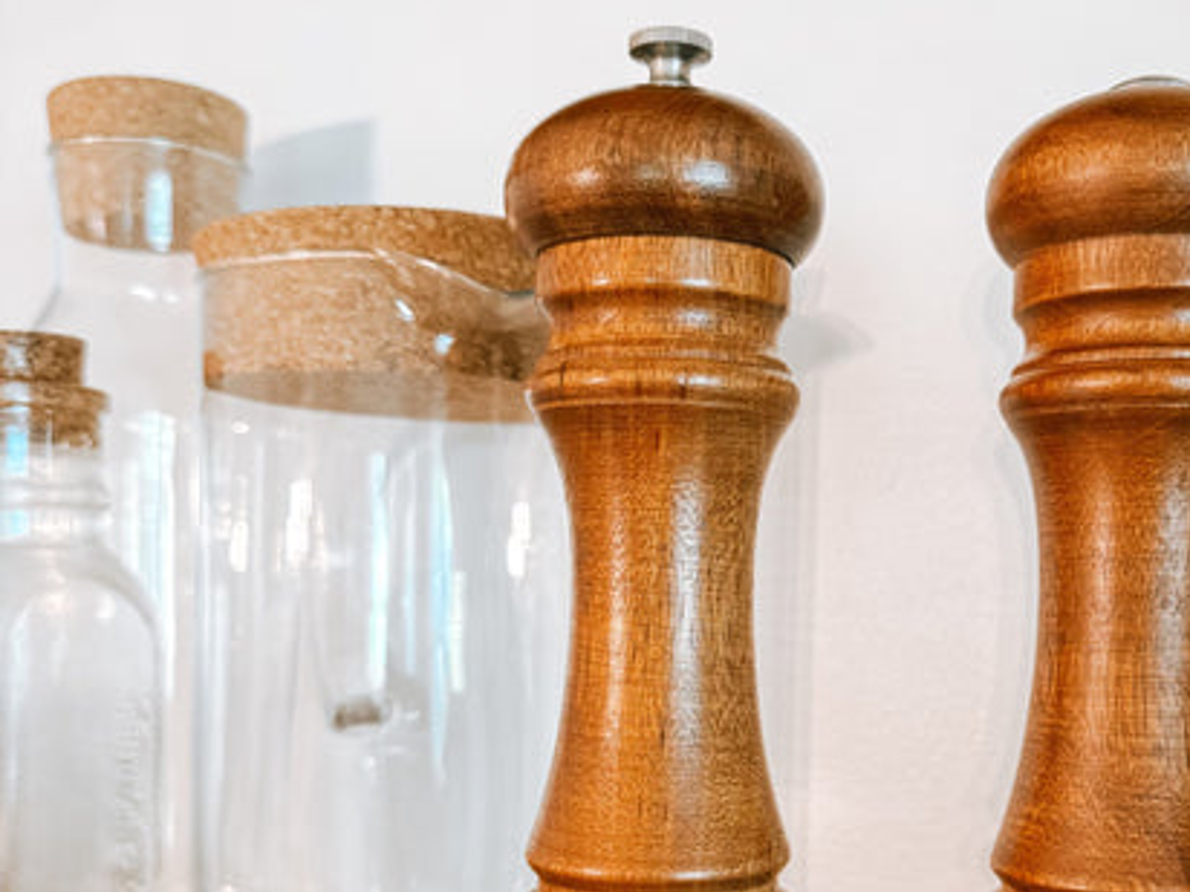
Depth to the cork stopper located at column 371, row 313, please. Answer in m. Depth: 0.527 m.
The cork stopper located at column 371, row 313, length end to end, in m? Estimated 0.086 m.
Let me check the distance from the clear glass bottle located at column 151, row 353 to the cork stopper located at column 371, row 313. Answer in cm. Straight line: 15.0 cm.
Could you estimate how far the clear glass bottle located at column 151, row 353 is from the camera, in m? Roughly 0.648 m from the viewpoint.
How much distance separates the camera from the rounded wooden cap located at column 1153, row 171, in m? The rounded wooden cap located at column 1153, row 171 sits about 0.401 m away.
